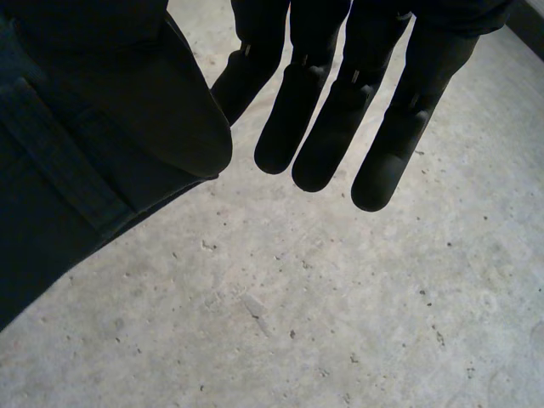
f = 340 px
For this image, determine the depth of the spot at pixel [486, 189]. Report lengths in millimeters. 753 millimetres
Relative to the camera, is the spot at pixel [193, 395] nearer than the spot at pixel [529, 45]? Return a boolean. True
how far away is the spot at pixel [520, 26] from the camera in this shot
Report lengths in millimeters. 1055 millimetres
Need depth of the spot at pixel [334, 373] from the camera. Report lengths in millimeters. 510 millimetres
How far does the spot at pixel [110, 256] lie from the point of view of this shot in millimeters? 492 millimetres
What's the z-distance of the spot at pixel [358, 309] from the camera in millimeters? 561 millimetres
